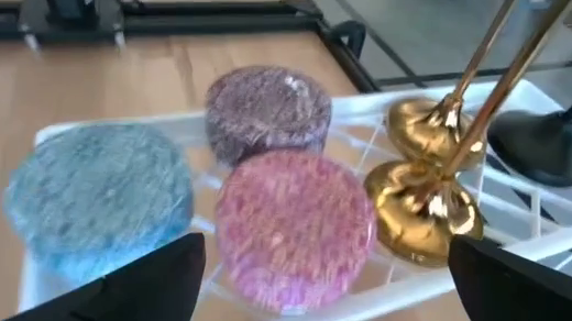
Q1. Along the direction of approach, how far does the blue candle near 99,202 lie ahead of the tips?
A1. Around 1.5 centimetres.

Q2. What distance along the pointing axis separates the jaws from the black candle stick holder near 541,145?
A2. Around 12.3 centimetres.

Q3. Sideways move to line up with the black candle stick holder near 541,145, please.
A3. Right: 14.2 centimetres.

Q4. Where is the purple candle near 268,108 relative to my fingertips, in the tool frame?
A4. Left: 2.4 centimetres; up: 3.3 centimetres; forward: 7.1 centimetres.

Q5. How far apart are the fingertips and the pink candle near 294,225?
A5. Around 2.1 centimetres.

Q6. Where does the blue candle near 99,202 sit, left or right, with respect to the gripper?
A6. Left.

